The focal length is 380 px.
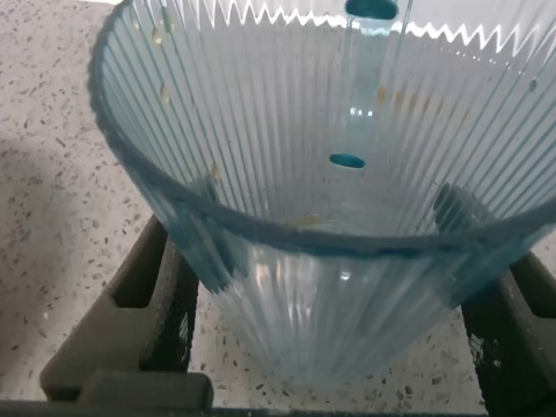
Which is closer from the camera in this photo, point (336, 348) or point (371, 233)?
point (336, 348)

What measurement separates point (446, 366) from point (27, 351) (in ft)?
0.555

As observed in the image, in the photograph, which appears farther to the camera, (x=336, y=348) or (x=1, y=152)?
(x=1, y=152)

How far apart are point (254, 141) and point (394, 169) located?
0.178 feet

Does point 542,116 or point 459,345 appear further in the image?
point 459,345

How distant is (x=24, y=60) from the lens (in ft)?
0.753

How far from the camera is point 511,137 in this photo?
0.097m

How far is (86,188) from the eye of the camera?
188 millimetres

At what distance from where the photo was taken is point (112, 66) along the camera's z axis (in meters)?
0.078

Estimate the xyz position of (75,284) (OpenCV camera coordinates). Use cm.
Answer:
(-8.8, 3.3, 16.7)

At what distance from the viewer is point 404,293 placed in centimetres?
6.3

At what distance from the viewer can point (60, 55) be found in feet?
0.754

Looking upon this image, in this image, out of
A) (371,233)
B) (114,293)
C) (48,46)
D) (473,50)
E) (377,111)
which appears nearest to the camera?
(114,293)

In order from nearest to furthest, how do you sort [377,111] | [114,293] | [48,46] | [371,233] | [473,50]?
1. [114,293]
2. [473,50]
3. [377,111]
4. [371,233]
5. [48,46]

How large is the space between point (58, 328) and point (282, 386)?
96 mm

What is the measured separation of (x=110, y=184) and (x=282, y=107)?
0.103 metres

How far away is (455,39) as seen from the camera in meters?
0.106

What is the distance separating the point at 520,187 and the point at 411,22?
57 mm

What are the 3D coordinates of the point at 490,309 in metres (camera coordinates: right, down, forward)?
(0.050, 0.024, 0.086)

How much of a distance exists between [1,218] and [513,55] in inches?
8.56

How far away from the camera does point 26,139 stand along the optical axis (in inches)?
8.01

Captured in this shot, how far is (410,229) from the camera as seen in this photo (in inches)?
5.68

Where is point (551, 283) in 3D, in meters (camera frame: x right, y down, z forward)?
(0.061, 0.017, 0.080)
